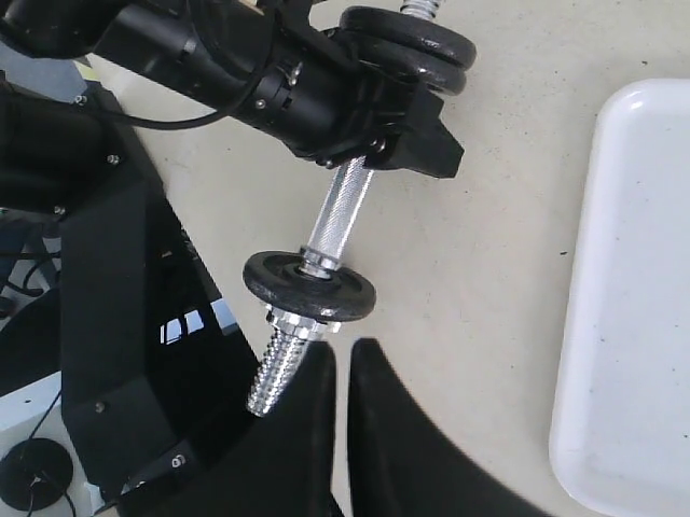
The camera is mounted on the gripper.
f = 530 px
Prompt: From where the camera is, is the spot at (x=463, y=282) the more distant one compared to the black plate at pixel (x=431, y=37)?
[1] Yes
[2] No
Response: 1

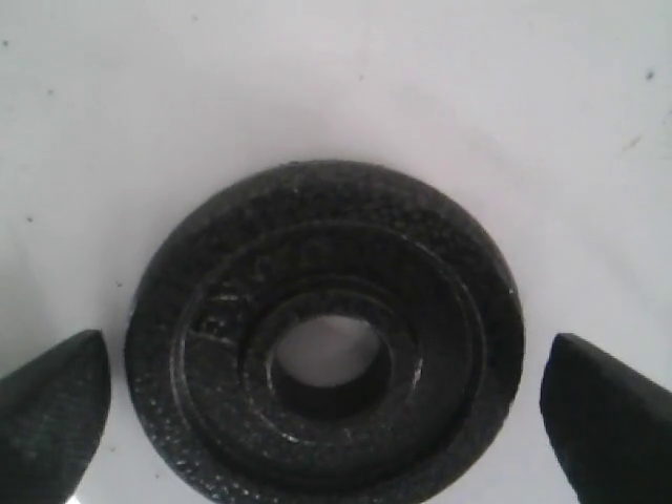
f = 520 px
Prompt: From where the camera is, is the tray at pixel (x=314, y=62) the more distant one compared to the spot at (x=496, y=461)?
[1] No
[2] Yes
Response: 1

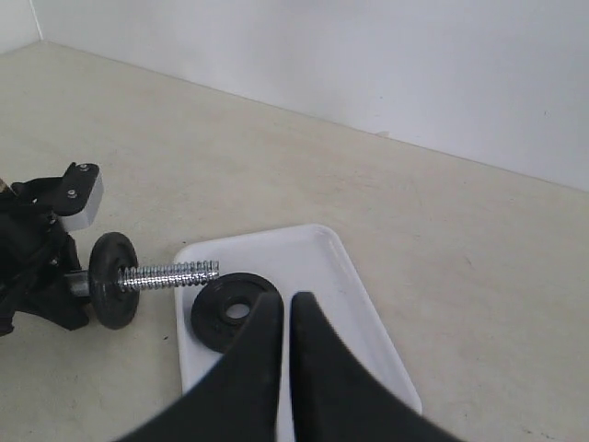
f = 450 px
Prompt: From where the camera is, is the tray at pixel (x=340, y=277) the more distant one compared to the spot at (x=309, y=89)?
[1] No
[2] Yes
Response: 1

